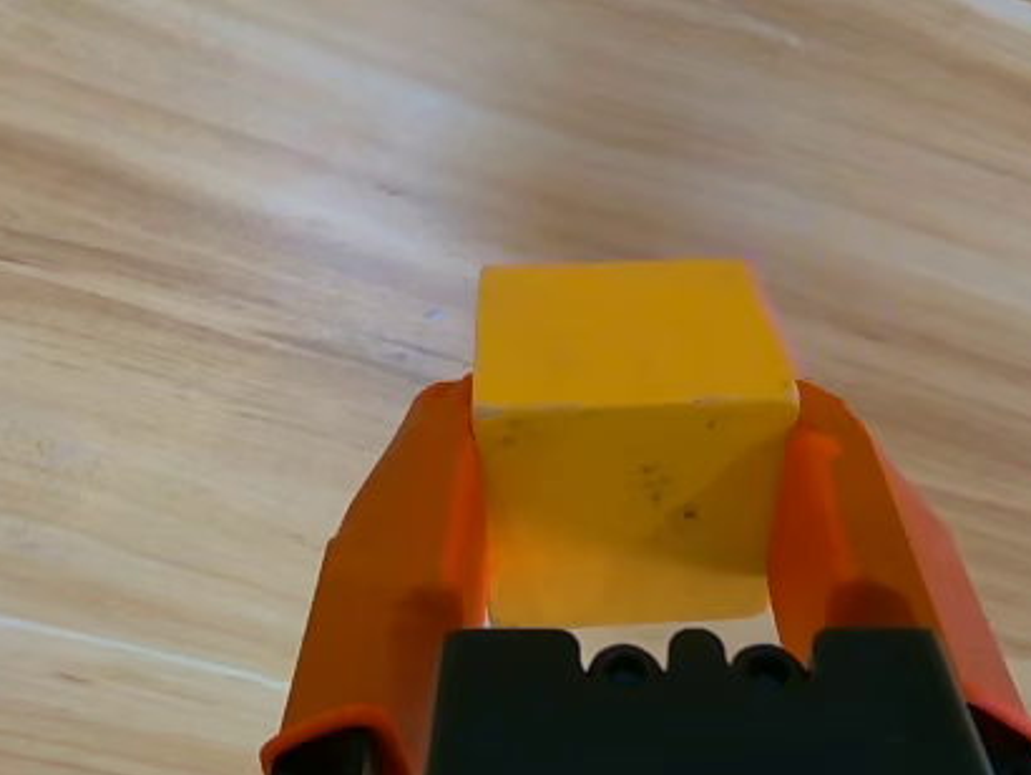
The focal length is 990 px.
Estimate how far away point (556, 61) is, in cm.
21.0
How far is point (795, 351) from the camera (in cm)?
23.8
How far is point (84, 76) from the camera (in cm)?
20.6
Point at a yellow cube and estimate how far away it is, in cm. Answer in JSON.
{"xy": [629, 383], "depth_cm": 12.6}
